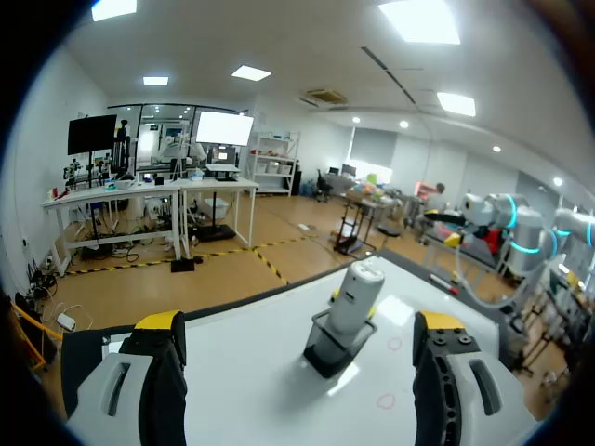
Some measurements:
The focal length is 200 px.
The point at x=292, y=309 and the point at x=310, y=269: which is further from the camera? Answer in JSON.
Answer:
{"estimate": "point at x=310, y=269"}
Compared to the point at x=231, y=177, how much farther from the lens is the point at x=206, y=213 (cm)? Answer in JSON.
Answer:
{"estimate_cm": 73}
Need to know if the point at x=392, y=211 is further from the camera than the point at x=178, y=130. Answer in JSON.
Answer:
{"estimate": false}
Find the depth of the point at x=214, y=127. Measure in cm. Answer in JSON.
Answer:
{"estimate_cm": 177}
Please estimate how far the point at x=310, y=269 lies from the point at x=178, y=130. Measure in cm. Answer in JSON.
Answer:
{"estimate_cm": 531}
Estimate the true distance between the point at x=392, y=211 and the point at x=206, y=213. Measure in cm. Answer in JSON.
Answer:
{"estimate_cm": 324}
